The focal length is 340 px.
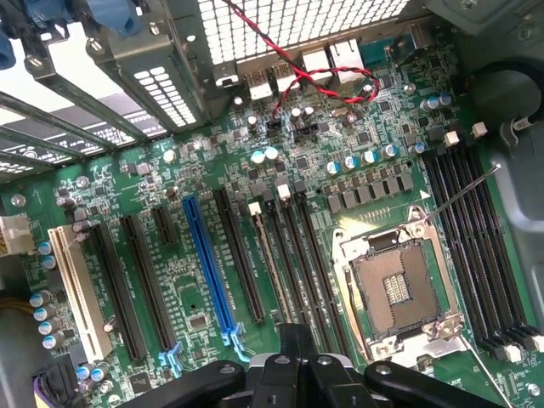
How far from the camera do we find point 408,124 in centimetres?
23.2

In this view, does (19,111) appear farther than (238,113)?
No

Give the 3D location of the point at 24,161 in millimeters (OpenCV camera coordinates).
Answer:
(-140, -27, 188)

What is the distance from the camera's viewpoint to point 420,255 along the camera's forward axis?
0.754ft

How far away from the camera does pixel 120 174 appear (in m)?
0.219

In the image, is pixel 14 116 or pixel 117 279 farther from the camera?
pixel 117 279

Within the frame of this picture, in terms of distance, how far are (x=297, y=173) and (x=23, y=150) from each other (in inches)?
6.20

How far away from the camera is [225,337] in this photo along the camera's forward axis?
8.22 inches

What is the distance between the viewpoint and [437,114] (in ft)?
0.765

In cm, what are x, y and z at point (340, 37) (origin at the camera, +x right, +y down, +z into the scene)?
(4.1, -10.0, 19.6)

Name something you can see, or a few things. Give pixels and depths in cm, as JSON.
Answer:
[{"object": "bare processor socket", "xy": [396, 294], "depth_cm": 23.0}]

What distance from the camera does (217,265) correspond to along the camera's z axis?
0.717 ft

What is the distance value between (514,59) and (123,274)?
27.3 cm

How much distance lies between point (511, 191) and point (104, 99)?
0.257 metres

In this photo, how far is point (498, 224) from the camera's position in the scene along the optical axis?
9.07 inches

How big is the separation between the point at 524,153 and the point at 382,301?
133 mm

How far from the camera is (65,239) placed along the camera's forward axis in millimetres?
202
